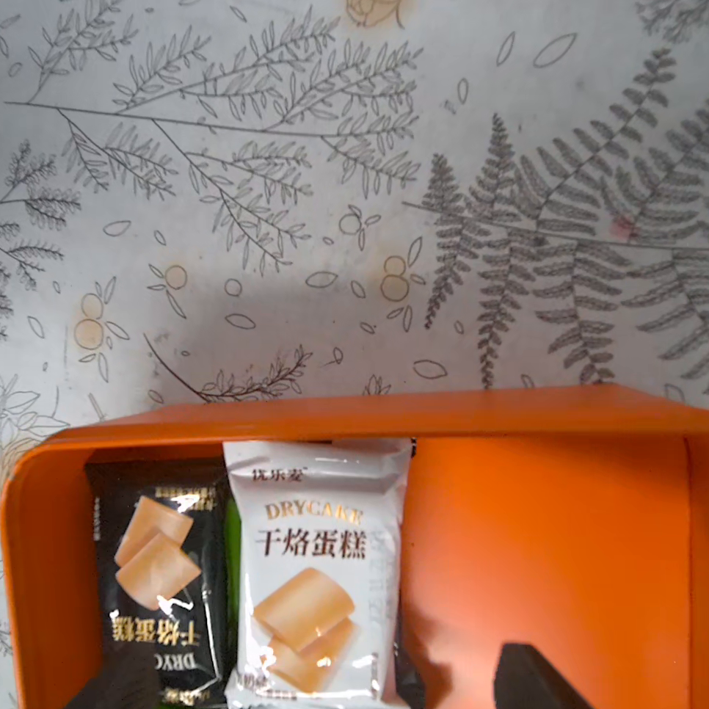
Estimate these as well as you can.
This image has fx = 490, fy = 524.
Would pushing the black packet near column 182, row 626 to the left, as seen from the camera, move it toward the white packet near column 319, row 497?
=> No.
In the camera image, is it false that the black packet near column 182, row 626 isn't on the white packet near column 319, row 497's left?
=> Yes.
